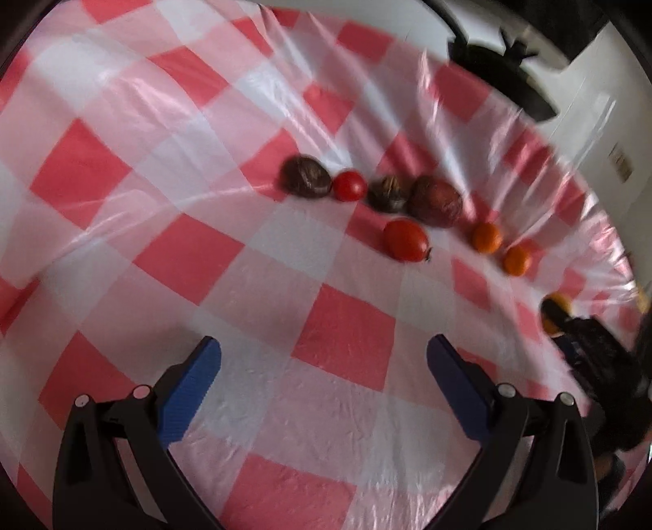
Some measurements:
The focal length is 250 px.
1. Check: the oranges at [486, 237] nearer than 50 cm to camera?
yes
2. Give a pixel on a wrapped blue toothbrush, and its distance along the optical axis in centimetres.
I don't see the wrapped blue toothbrush anywhere in the frame.
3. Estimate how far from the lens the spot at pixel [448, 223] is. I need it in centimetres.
It's about 23.9 cm away.
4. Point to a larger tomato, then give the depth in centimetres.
[406, 240], 19.0 cm
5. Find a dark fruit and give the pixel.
[307, 177]
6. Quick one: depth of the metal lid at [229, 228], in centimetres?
I can't answer that: there isn't a metal lid in the photo.
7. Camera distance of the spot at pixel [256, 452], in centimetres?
Around 8.9 cm.
